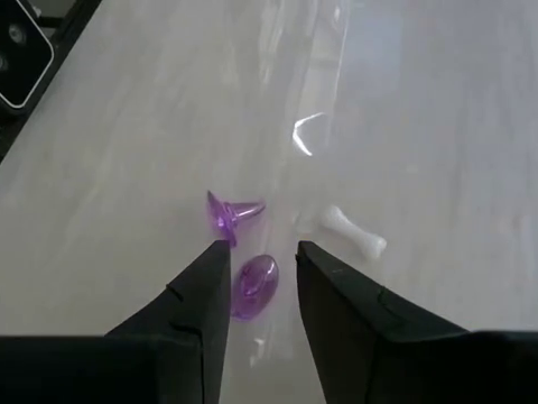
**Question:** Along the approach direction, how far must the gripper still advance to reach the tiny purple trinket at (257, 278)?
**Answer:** Roughly 16 millimetres ahead of the tips.

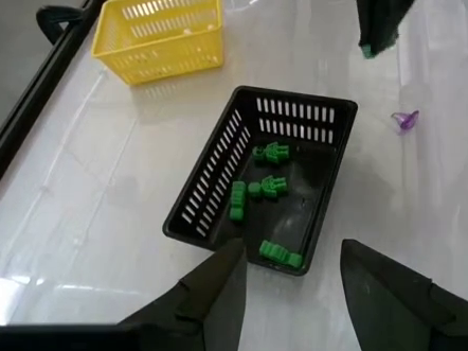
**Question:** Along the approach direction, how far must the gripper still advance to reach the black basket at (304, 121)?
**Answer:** Roughly 221 millimetres ahead of the tips.

